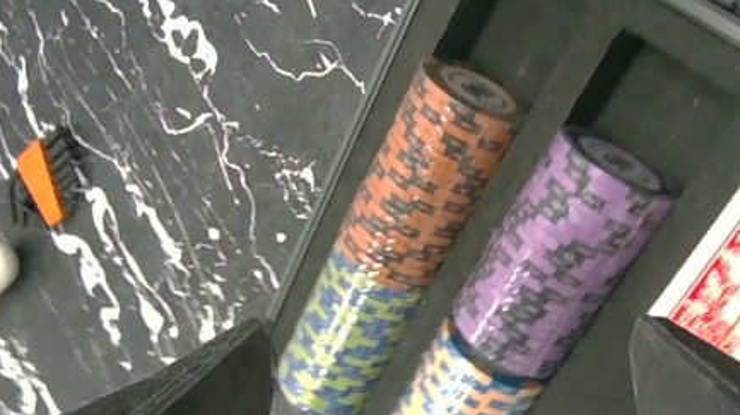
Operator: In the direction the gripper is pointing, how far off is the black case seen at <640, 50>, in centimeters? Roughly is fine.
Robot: 10 cm in the pointing direction.
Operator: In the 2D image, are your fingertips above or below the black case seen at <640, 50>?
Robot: In the 2D image, the fingertips are below the black case seen at <640, 50>.
